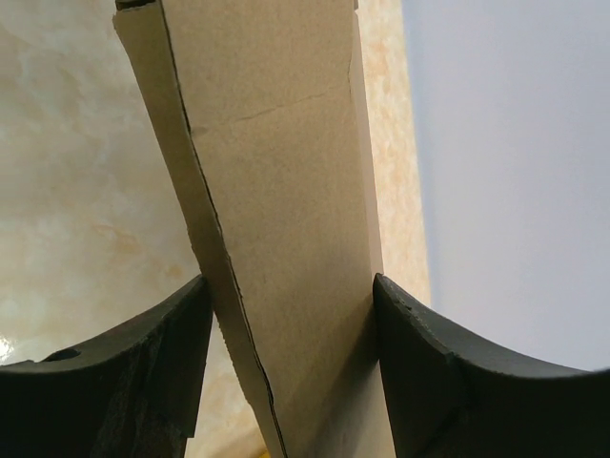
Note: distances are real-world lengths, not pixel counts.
### Can you measure the spot at (567,74) to the spot at (582,250)?
Roughly 259mm.

### Please determine how far apart the spot at (132,331) and the spot at (492,80) are.
Roughly 629mm.

### The spot at (333,160) — depth?
Roughly 124mm.

### For the spot at (60,97) and the spot at (567,74), which is farther from the camera?
The spot at (567,74).

